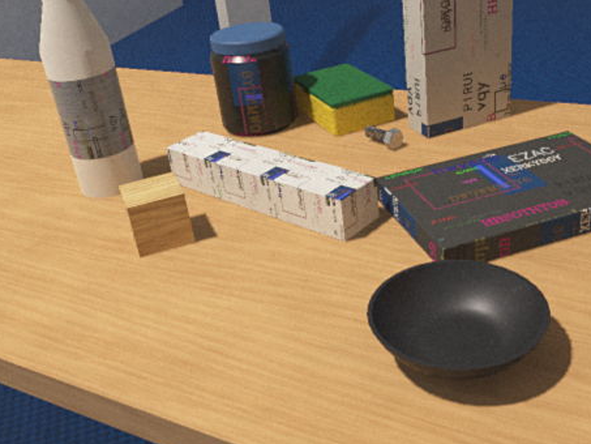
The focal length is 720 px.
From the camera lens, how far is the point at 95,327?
50.5cm

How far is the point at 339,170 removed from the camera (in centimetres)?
58.8

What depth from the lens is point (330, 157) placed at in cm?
70.4

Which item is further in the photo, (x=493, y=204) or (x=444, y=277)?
(x=493, y=204)

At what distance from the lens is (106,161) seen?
669mm

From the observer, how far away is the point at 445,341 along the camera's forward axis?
1.435 feet

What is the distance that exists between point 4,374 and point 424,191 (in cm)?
33.7

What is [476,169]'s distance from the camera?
1.958ft

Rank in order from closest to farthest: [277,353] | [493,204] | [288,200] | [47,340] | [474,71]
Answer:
[277,353] < [47,340] < [493,204] < [288,200] < [474,71]

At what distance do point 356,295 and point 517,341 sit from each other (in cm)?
11.9

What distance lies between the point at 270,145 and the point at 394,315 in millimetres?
340

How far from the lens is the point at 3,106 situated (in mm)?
972

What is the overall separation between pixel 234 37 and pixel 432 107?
21.7 centimetres

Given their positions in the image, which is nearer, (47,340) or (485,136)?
(47,340)

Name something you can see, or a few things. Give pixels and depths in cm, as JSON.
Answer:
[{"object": "sponge", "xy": [345, 99], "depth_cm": 73.3}, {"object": "bottle", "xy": [82, 76], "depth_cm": 62.9}, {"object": "bolt", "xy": [386, 137], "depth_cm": 69.5}, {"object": "bowl", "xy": [458, 317], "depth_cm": 45.5}]

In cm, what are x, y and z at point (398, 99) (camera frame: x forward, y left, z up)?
(82.0, -11.9, 14.1)

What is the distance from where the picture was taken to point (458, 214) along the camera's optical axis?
1.755ft

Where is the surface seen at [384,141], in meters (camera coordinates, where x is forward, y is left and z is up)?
(0.697, -0.087, 0.079)
